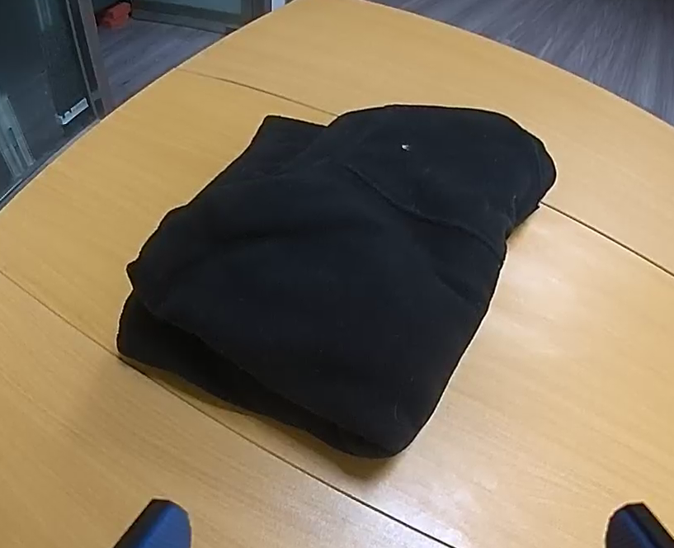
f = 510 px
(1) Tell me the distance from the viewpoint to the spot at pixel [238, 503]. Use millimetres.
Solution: Approximately 376 millimetres
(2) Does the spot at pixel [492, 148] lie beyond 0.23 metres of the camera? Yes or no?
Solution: Yes
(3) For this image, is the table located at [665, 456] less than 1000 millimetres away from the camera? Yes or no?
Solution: Yes
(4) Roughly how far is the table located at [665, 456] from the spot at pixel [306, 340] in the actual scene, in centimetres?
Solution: Approximately 37.8 centimetres
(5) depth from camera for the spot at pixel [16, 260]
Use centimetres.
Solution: Approximately 52.6 centimetres
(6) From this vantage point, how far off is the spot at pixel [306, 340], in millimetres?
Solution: Approximately 366 millimetres
